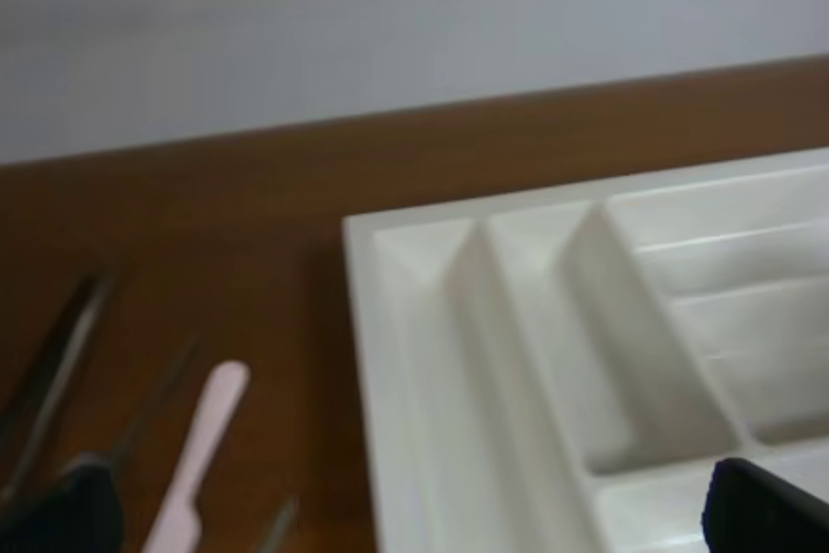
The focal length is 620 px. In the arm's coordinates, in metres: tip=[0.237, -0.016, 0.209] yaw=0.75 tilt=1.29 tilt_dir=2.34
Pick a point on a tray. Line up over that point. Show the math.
Tray: pixel (626, 328)
Going straight down, the gripper lands: below the picture
Error right in the picture ≈ 0.121 m
Error up in the picture ≈ 0.226 m
Picture right, in the arm's axes = (cos(yaw), sin(yaw)) = (cos(0.75), sin(0.75)) = (0.732, 0.682)
Picture up, in the arm's axes = (-sin(yaw), cos(yaw)) = (-0.682, 0.732)
Move = error right × picture right + error up × picture up = 0.121 × (0.732, 0.682) + 0.226 × (-0.682, 0.732) = (-0.066, 0.248) m
Goal = tip + move = (0.237, -0.016) + (-0.066, 0.248) = (0.171, 0.232) m
Length of the move = √((-0.066)² + 0.248²) = 0.257 m
Lined up before the move (within 0.02 m)? 0.257 ≥ 0.02, so no
